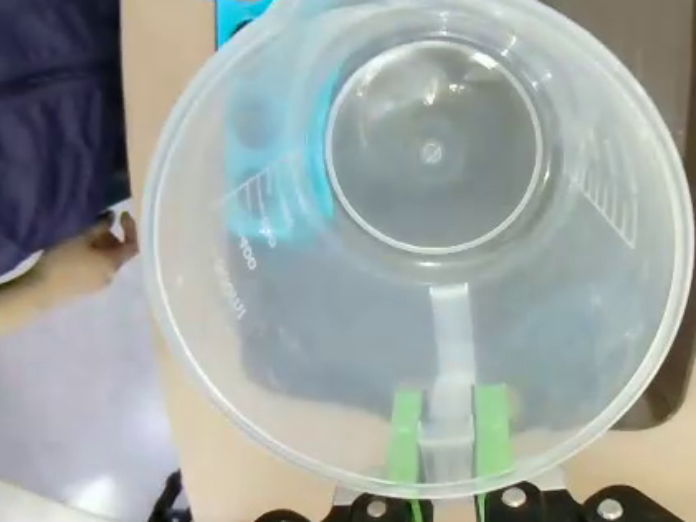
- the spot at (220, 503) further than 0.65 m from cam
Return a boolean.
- false
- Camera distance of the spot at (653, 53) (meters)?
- 0.286 m
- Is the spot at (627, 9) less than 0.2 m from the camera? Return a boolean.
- false
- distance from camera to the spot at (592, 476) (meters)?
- 0.387 m
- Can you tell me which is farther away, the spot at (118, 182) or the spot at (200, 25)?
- the spot at (118, 182)
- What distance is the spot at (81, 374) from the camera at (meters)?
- 1.753 m
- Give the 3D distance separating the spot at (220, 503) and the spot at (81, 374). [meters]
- 1.465 m
